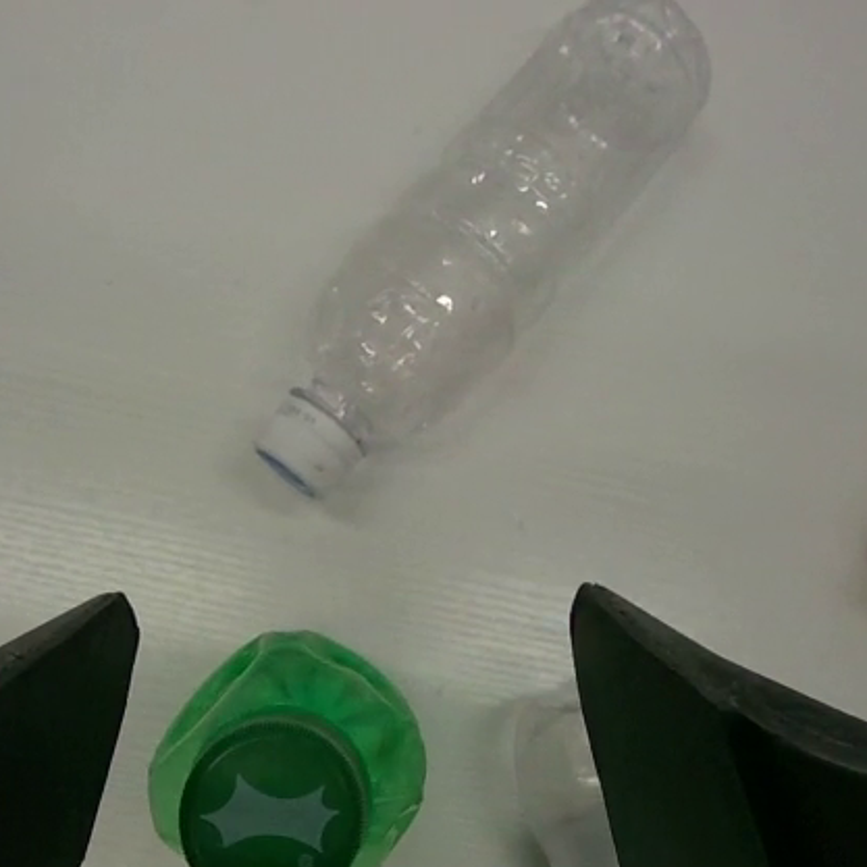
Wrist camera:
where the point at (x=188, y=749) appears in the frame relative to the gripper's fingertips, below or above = below
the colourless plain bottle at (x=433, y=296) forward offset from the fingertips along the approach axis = 0.138 metres
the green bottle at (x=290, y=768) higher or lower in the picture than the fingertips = lower
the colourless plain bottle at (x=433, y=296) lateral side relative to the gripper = right
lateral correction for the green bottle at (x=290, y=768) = 0.009 metres left
